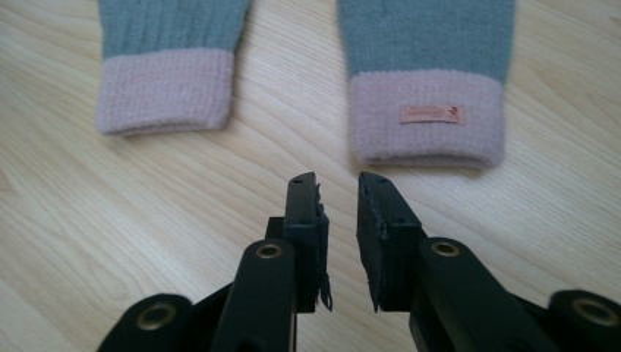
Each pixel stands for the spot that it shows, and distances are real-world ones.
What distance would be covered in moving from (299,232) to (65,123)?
0.687 feet

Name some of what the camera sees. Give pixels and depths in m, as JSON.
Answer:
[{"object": "labelled cuff", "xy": [428, 119], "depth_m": 0.168}]

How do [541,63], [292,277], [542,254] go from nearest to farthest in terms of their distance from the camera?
[292,277] → [542,254] → [541,63]

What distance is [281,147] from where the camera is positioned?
0.19m

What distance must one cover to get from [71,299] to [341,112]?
0.611 feet

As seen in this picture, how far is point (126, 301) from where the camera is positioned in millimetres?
172

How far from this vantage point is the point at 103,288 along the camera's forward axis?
0.17m

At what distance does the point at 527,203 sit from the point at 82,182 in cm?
25.8

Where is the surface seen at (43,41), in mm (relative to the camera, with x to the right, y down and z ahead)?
(-191, -96, 226)

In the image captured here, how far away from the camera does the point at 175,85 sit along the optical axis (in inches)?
7.66

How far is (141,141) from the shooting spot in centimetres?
19.8

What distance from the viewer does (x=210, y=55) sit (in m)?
0.20

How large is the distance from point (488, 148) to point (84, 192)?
23.2 centimetres

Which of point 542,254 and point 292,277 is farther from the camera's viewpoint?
point 542,254

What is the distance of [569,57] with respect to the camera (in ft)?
0.62

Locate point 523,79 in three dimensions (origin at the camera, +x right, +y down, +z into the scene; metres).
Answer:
(0.127, -0.057, 0.188)

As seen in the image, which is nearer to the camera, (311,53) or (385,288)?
(385,288)

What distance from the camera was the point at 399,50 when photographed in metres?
0.19
